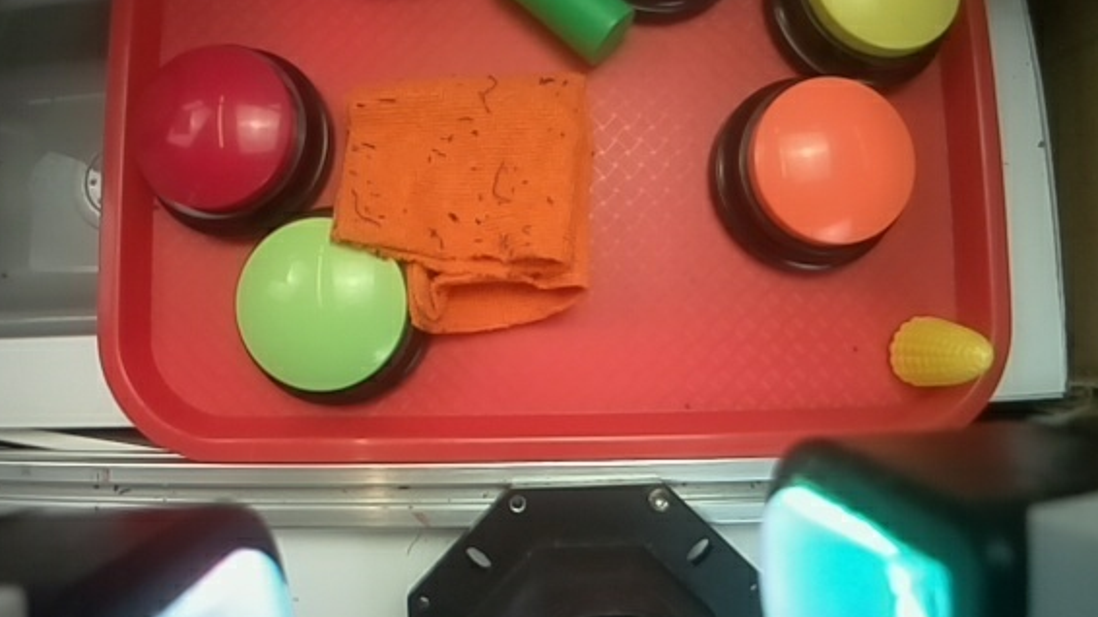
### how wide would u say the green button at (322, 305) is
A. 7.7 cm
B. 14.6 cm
A

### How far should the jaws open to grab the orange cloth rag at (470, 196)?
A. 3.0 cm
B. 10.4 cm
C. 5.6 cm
B

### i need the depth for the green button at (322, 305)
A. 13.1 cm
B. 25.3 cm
B

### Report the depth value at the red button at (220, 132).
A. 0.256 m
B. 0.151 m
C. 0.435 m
A

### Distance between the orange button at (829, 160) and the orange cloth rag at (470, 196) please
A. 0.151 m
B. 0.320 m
A

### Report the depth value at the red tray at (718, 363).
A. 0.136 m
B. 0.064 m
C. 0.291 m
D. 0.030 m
C

